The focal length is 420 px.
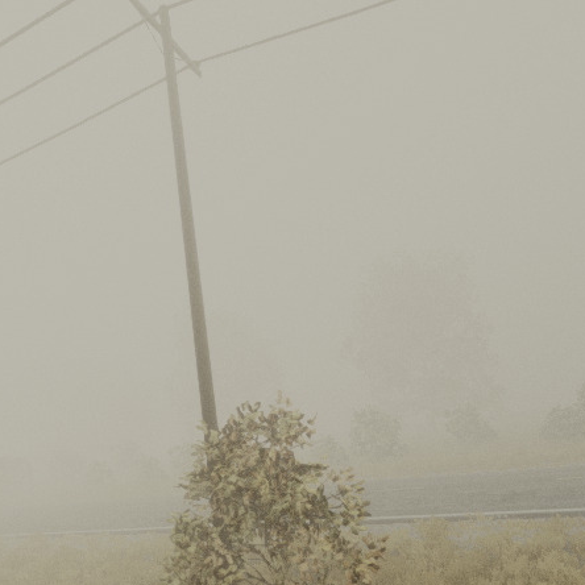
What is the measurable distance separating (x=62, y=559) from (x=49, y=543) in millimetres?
4685

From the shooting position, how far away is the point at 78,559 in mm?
11143

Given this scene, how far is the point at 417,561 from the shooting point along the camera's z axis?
7.89 m

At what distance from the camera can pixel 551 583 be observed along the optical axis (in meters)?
6.59

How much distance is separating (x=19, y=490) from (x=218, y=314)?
24.6 m

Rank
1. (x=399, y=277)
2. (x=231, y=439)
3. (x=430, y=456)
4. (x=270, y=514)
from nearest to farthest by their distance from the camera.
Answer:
1. (x=270, y=514)
2. (x=231, y=439)
3. (x=430, y=456)
4. (x=399, y=277)

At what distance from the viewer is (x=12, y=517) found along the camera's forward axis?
1896 cm

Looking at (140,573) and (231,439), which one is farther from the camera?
(140,573)

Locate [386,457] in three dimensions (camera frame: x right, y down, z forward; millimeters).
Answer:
(5518, 9970, 24422)

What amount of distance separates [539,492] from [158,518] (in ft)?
42.3

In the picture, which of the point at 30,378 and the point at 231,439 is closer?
the point at 231,439

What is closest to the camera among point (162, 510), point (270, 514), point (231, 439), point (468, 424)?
point (270, 514)

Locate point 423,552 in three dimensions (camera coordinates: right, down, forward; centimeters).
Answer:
(269, 542, 833)

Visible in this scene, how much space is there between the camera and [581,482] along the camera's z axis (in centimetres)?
1286

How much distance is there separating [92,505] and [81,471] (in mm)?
23663

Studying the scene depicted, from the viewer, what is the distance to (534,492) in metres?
12.4

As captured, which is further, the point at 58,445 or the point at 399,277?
the point at 58,445
